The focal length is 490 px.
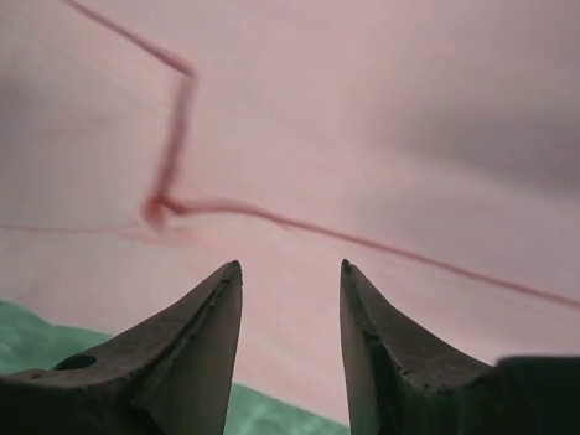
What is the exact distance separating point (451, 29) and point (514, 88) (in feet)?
0.106

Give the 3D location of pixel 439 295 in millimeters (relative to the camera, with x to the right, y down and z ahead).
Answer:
(69, 36, 223)

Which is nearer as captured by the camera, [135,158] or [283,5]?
[283,5]

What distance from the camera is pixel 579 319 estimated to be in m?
0.206

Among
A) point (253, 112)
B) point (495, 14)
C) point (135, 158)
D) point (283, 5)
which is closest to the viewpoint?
point (495, 14)

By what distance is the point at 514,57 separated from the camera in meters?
0.173

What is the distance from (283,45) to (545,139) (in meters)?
0.109

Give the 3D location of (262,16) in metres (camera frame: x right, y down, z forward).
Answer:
(-0.011, -0.081, 0.196)

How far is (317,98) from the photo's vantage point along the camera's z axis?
0.203 metres

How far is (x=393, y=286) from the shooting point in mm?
229

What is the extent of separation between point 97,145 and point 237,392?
163mm

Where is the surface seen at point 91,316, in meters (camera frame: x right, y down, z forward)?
(-0.125, 0.062, 0.309)

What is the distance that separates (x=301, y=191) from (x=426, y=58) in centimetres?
7.8

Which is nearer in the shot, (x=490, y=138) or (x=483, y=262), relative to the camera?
(x=490, y=138)

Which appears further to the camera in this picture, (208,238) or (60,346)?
(60,346)

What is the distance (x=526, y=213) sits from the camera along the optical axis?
195 mm

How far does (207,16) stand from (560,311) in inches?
7.76

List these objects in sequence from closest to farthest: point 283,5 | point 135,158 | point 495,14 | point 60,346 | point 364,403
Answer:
1. point 364,403
2. point 495,14
3. point 283,5
4. point 135,158
5. point 60,346

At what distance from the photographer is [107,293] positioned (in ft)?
0.964

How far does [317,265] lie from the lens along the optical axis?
0.778 ft

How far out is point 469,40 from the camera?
0.175 metres

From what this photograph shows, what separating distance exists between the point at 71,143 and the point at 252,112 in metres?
0.105

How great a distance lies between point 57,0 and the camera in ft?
0.728
